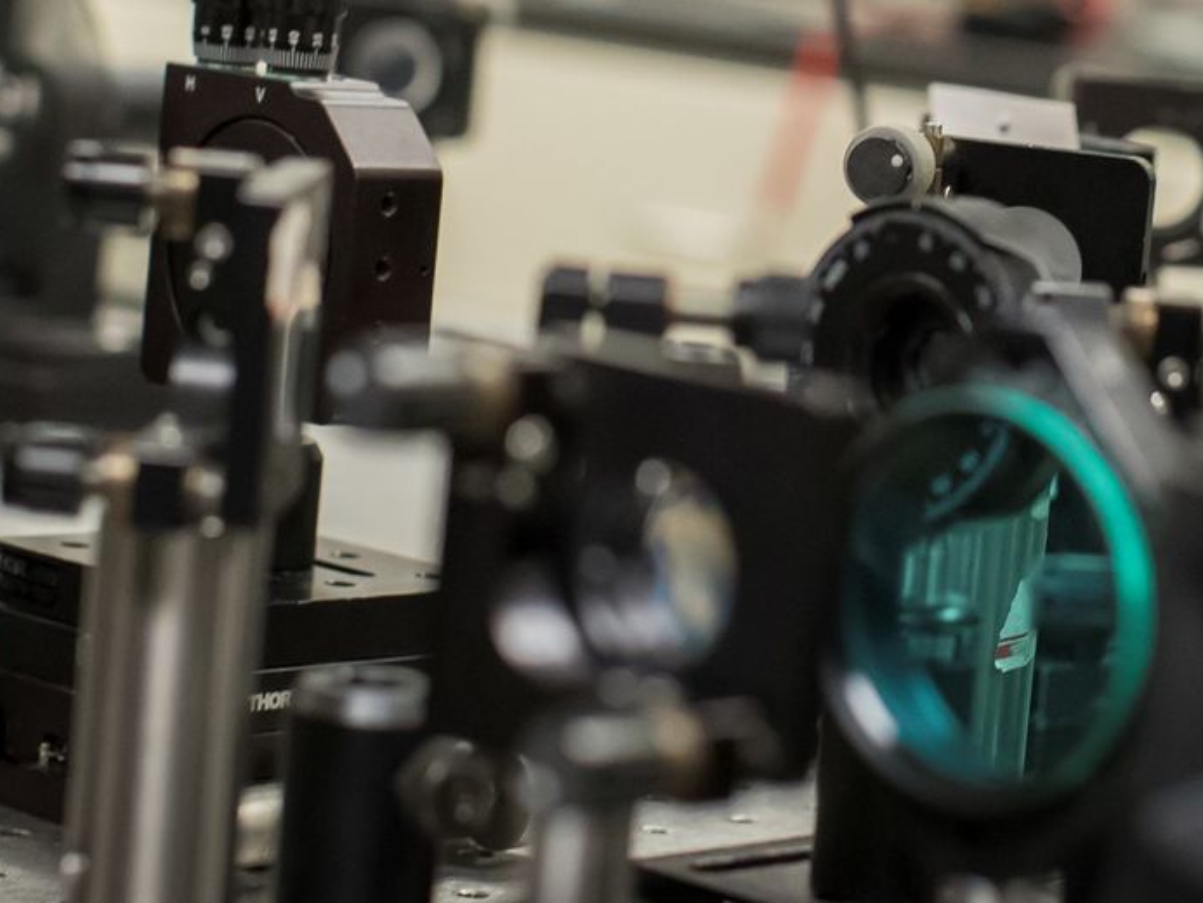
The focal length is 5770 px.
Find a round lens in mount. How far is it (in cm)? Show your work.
Position in the image: (990, 601)
Opposite edges: (990, 384), (990, 797)
Apparent size = 797 - 384 = 413 px
Actual size ≈ 5.0 cm
Distance = focal length * actual size / apparent size = 5770 * 5.0 / 413 = 69.9 cm
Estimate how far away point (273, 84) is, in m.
0.88
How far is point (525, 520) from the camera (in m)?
0.70
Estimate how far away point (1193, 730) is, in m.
0.65
